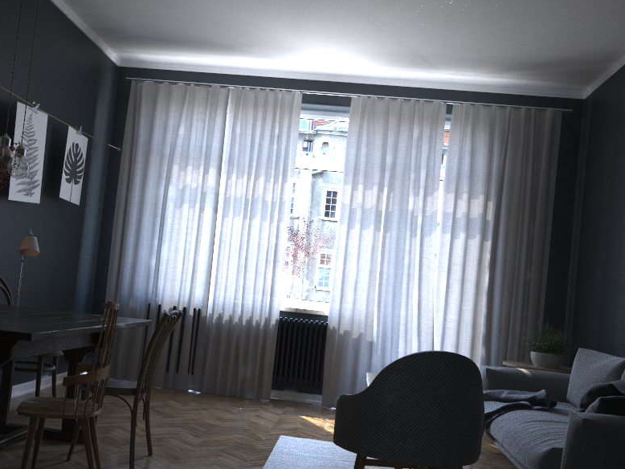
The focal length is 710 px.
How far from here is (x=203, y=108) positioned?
651 cm

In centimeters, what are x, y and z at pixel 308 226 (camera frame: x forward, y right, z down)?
(675, -4, -8)

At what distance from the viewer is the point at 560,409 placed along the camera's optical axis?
4.44 meters

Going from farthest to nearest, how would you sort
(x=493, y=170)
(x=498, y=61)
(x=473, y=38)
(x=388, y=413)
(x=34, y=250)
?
(x=493, y=170) → (x=498, y=61) → (x=473, y=38) → (x=34, y=250) → (x=388, y=413)

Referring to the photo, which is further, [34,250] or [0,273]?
[0,273]

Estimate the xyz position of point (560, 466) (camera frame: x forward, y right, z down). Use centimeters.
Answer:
(319, 110, 104)

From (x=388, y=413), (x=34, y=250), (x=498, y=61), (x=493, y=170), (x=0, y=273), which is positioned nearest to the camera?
(x=388, y=413)

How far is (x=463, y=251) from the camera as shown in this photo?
625 cm

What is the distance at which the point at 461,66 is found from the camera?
606 cm

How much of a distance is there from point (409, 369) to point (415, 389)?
8 centimetres

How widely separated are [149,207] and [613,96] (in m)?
4.00

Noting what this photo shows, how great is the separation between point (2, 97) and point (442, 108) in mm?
3615

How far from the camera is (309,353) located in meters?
6.27

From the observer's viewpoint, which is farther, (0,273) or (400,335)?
(400,335)

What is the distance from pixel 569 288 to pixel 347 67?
2753mm

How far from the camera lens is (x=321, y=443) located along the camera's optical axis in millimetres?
4659

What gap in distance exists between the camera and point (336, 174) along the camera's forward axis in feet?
22.2

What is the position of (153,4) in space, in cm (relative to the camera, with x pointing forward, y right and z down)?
(531, -119, -171)

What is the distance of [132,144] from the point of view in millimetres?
6505

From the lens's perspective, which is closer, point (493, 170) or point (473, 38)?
point (473, 38)

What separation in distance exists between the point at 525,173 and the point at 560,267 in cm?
88

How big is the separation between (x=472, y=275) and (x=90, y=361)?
3.57 metres

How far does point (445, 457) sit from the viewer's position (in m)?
2.80
